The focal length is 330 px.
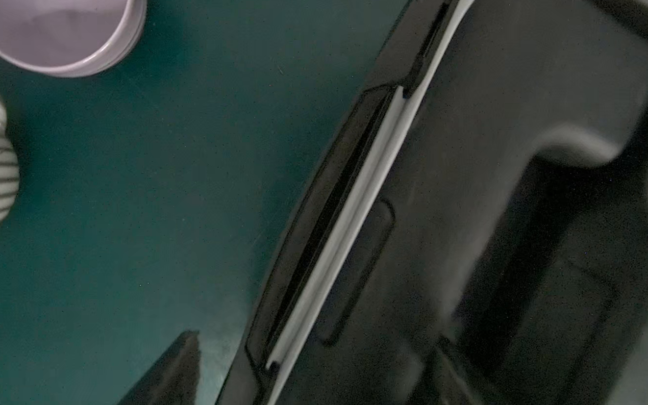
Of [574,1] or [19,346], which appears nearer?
[574,1]

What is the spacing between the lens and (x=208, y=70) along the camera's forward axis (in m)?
0.279

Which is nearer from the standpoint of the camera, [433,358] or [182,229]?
[433,358]

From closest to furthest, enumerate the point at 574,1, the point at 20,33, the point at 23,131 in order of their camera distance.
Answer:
the point at 574,1
the point at 20,33
the point at 23,131

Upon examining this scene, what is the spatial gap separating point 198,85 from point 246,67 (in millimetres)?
45

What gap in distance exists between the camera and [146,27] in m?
0.271

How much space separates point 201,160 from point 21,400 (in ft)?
0.836

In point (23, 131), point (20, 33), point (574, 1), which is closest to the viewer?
point (574, 1)

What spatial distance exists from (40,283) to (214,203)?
0.165 metres

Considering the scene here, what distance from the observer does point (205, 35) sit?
276 millimetres

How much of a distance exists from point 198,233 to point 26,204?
15.2 cm

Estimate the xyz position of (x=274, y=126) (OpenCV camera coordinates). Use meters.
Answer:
(-0.045, -0.064, 0.288)

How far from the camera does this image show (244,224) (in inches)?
11.61

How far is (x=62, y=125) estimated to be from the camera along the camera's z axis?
0.905ft

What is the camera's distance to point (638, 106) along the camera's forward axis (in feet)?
0.264

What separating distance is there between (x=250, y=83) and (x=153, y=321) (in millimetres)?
216

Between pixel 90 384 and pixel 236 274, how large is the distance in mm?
158

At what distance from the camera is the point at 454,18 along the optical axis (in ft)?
0.302

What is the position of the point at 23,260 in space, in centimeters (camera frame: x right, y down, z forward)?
(-26.4, 4.7, 28.5)

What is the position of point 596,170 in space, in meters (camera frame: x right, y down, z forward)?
(0.073, -0.008, 0.090)

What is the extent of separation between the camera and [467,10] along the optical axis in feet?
0.285

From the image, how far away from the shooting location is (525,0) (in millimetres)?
76
